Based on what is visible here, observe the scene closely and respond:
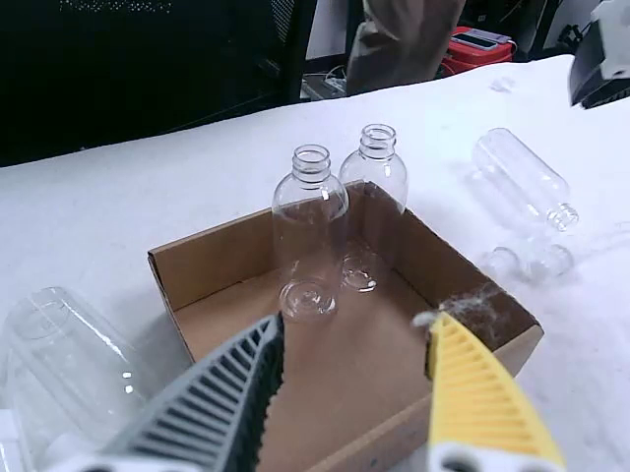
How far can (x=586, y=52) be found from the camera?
0.782ft

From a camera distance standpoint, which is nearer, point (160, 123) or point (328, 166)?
point (328, 166)

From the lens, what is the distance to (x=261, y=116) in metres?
0.50

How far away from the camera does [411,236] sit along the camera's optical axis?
29.7 centimetres

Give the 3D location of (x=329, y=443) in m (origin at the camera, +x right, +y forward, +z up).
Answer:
(0.007, 0.233, -0.109)

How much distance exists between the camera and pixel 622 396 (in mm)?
255

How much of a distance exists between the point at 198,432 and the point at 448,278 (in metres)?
0.22

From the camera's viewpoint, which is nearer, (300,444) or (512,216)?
(300,444)

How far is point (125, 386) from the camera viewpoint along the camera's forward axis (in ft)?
0.83

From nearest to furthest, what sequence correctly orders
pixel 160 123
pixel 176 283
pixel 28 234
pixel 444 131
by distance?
pixel 176 283, pixel 28 234, pixel 444 131, pixel 160 123

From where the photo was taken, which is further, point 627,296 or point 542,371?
point 627,296

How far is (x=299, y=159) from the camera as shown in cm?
23.2

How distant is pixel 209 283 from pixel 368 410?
13.0 cm

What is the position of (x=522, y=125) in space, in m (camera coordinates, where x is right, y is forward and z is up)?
(0.229, 0.493, 0.122)

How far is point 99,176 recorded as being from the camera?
1.334ft

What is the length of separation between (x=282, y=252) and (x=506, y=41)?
1.63 metres

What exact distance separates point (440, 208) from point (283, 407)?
0.718ft

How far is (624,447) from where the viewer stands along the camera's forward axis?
23.2 centimetres

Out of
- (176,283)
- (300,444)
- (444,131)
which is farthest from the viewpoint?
(444,131)

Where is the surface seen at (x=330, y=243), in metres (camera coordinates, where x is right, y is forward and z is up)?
(0.009, 0.259, -0.004)

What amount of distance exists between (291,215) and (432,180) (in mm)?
214

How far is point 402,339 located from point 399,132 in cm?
26.7

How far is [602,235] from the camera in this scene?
36.0cm
